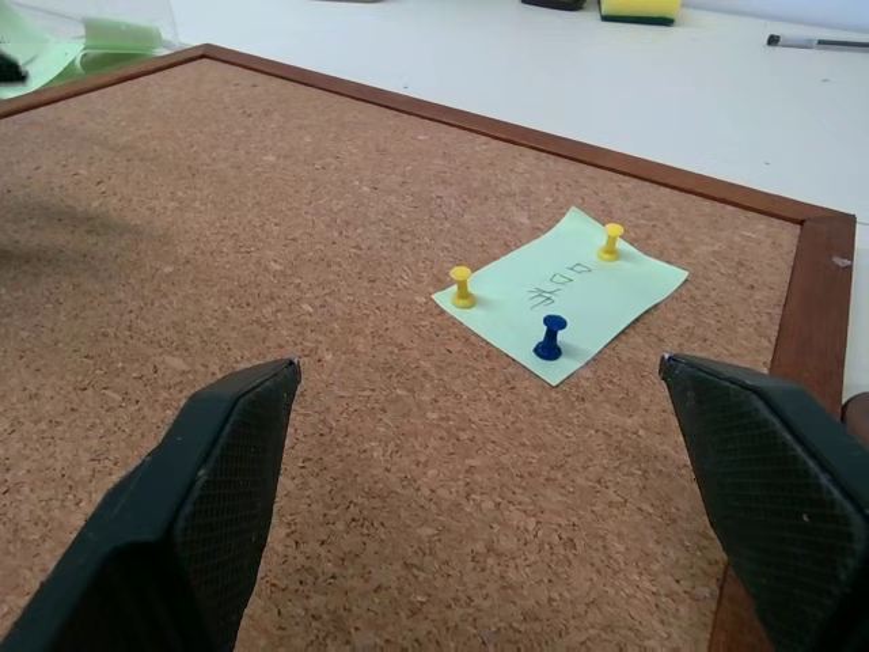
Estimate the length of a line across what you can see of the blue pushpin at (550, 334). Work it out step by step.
Actual size ≈ 1.3 cm
Edge pixels: (546, 358), (554, 316)
Size in pixels = √((554 − 546)² + (358 − 316)²) = 43 px
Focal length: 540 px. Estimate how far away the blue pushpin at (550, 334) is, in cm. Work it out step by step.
Distance = focal length × actual size ÷ size in pixels = 540 × 1.3 ÷ 43 = 16.3 cm
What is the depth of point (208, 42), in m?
0.39
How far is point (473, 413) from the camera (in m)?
0.14
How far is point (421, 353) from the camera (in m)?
0.15
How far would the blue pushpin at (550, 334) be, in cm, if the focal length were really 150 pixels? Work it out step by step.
Distance = focal length × actual size ÷ size in pixels = 150 × 1.3 ÷ 43 = 4.5 cm
